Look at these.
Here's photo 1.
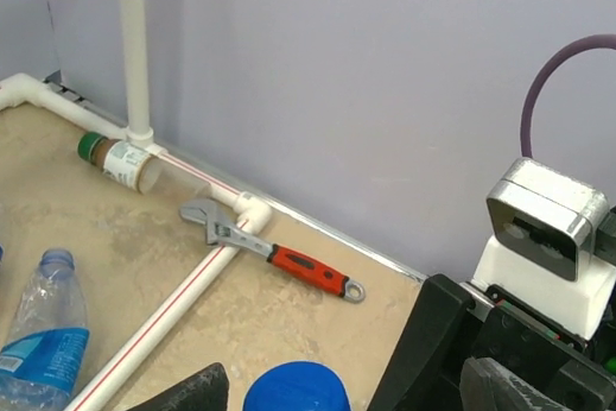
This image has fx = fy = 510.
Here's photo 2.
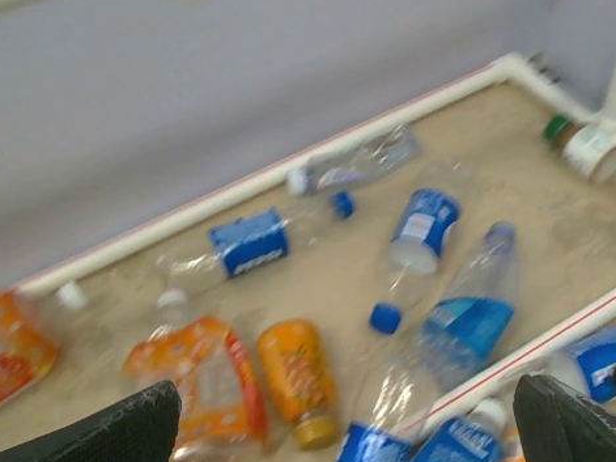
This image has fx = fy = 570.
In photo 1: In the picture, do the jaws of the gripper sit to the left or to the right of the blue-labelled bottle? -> Right.
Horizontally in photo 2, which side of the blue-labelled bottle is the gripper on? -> Left.
